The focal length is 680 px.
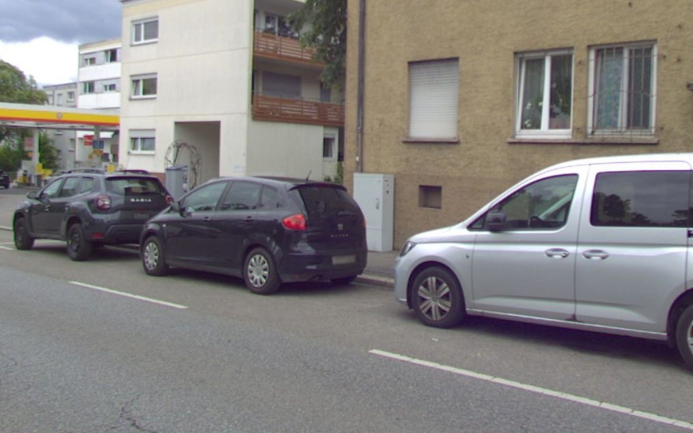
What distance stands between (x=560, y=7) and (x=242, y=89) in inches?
796

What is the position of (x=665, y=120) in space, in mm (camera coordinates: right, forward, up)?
(4486, 9284, 1309)

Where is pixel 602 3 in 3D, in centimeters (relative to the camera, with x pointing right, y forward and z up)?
(384, 981, 310)

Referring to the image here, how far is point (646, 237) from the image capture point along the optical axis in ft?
18.3

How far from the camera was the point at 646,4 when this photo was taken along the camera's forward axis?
30.7ft

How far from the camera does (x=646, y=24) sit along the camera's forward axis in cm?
936

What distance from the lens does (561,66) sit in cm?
1085

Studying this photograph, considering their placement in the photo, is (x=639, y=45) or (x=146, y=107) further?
(x=146, y=107)

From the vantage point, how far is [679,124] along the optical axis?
9.12 m

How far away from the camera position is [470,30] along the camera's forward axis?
11471 mm

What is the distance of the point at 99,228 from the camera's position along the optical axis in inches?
490

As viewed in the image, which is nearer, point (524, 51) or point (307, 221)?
point (307, 221)

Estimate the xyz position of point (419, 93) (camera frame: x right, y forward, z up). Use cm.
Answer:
(136, 1245, 222)

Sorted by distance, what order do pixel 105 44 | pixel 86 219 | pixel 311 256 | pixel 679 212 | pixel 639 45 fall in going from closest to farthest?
1. pixel 679 212
2. pixel 311 256
3. pixel 639 45
4. pixel 86 219
5. pixel 105 44

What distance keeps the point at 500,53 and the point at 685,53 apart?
9.77 feet

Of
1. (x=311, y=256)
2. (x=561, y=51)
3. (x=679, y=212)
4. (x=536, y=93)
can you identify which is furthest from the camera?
(x=536, y=93)

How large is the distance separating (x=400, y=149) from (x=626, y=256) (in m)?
7.31

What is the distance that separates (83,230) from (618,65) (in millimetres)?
9605

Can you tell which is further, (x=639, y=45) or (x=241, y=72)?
(x=241, y=72)

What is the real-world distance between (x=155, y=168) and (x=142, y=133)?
6.98 feet

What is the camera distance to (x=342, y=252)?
30.3 ft

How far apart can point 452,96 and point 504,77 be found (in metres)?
1.17

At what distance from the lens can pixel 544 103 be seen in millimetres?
10966
